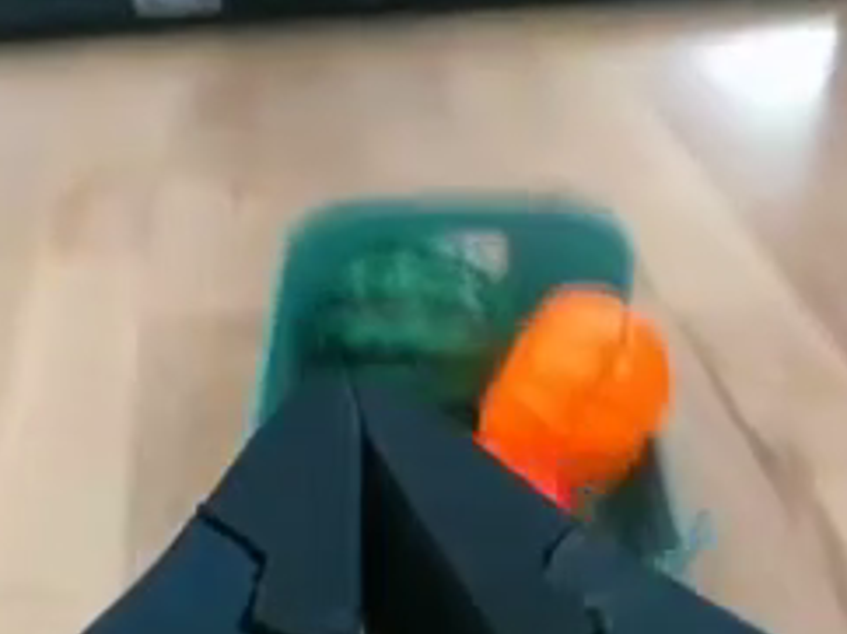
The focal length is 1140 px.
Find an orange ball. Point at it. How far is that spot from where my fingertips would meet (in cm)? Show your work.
Where the fingertips would meet: at (362, 436), depth ≈ 11.0 cm
Orange ball: at (579, 390), depth ≈ 28.0 cm
Ahead = object depth - fingertip depth = 28.0 - 11.0 = 17.0 cm
Right of the fingertips ≈ 6.9 cm
Down from the fingertips ≈ 1.8 cm
Total distance = sqrt(ahead^2 + right^2 + down^2) = sqrt(17.0^2 + 6.9^2 + 1.8^2) = 18.4 cm
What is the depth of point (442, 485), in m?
0.082
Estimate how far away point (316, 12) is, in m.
0.669
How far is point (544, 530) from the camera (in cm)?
7.4
